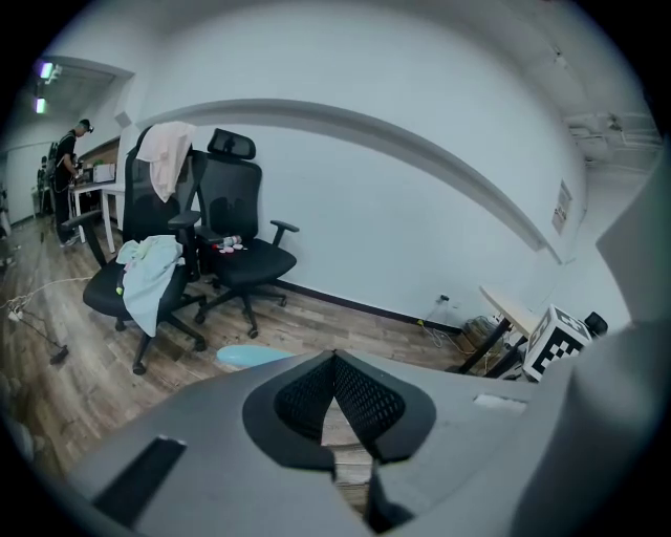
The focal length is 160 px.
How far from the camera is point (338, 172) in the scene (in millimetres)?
1038

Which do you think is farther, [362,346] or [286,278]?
[286,278]

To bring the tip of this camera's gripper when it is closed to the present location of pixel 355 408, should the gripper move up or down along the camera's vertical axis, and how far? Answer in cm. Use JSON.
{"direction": "down", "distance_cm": 3.0}

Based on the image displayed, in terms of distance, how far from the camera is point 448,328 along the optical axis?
5.150 feet

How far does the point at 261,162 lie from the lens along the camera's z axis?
3.365 ft

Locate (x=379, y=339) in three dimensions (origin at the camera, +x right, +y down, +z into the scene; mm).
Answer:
(377, 577, 1241)

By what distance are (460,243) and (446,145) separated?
816 millimetres

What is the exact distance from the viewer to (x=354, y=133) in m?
0.908

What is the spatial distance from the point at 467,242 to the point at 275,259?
5.221 ft

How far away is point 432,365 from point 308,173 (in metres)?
1.834

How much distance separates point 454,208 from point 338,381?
1.486 meters

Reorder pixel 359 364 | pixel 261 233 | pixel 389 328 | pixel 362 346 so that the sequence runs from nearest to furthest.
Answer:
1. pixel 359 364
2. pixel 362 346
3. pixel 261 233
4. pixel 389 328

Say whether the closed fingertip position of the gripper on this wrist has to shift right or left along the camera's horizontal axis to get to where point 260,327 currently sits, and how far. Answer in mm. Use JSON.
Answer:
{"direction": "left", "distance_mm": 520}

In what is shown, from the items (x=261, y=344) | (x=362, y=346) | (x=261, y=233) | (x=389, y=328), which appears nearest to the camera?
(x=261, y=344)

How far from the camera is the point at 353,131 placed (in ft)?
2.956

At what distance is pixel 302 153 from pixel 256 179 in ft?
1.309

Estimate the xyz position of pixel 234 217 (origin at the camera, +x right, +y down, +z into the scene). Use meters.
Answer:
(-0.697, -0.373, 0.969)

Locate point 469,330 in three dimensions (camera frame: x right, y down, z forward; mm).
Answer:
(1542, 688, 1418)

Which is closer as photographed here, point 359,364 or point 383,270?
point 359,364

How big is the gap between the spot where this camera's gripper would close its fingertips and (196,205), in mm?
1121

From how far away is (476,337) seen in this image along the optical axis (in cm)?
129.8

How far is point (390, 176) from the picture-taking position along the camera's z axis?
3.339 ft

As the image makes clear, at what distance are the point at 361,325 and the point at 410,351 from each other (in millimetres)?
488

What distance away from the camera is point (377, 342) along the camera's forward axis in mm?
1208

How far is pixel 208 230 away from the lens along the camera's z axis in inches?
25.07

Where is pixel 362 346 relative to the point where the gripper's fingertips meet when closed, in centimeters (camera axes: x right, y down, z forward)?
(20.6, 52.6, 101.9)

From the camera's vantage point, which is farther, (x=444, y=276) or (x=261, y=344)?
(x=444, y=276)
